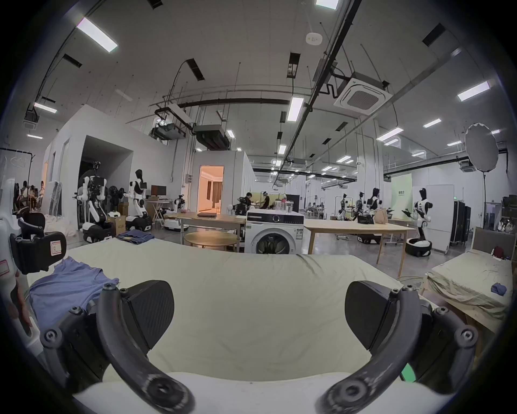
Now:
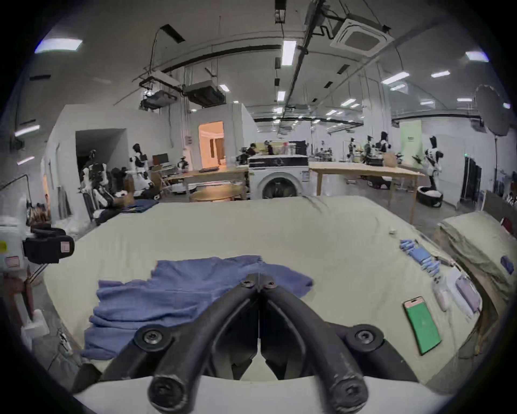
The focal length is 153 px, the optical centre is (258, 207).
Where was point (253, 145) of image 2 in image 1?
[249, 194]
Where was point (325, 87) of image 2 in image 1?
[324, 143]
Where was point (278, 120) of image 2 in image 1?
[275, 172]
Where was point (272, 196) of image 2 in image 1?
[264, 249]
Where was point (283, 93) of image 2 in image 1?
[284, 147]
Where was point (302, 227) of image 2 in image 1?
[296, 286]
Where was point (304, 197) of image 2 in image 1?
[298, 256]
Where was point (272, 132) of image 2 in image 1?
[268, 182]
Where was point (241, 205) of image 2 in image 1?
[238, 259]
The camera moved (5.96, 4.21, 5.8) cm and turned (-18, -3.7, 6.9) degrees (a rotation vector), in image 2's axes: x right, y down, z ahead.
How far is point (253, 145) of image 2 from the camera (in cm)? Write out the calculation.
Same point in image 1: (249, 194)
Lens distortion: small
With the camera's turn undone = (249, 194) rotated by (18, 3.7, -6.9) degrees = (254, 143)
Disparity in y = 143 - 145 = -2 px, too small to triangulate
Depth by eye ≈ 535.5 cm
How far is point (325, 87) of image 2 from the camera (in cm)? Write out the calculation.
Same point in image 1: (324, 143)
Lens distortion: too large to triangulate
Depth by eye ≈ 695.3 cm
